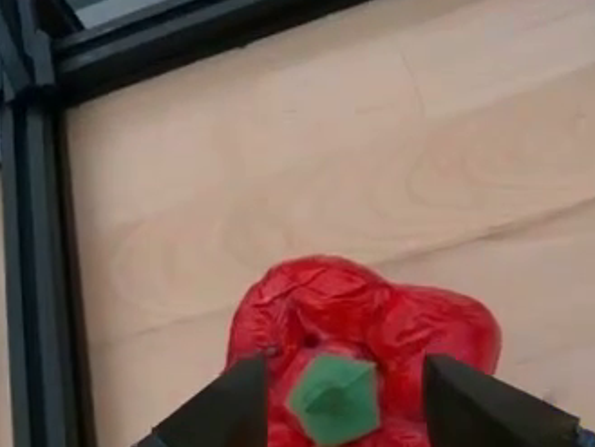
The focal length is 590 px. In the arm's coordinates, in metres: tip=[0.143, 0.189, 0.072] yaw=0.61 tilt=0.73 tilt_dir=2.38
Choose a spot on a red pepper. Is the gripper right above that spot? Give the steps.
Red pepper: at (348, 406)
Where the gripper would land: (348, 403)
Error right in the picture: about 0.000 m
Error up in the picture: about 0.000 m
Picture right, in the arm's axes = (cos(yaw), sin(yaw)) = (cos(0.61), sin(0.61)) = (0.820, 0.573)
Picture up, in the arm's axes = (-sin(yaw), cos(yaw)) = (-0.573, 0.820)
Move = error right * picture right + error up * picture up = 0.000 * (0.820, 0.573) + 0.000 * (-0.573, 0.820) = (0.000, 0.000) m
New position = tip + move = (0.143, 0.189) + (0.000, 0.000) = (0.143, 0.189) m
Length of the move = sqrt(0.000^2 + 0.000^2) = 0.000 m
Lined up (within 0.02 m)? 0.000 < 0.02, so yes
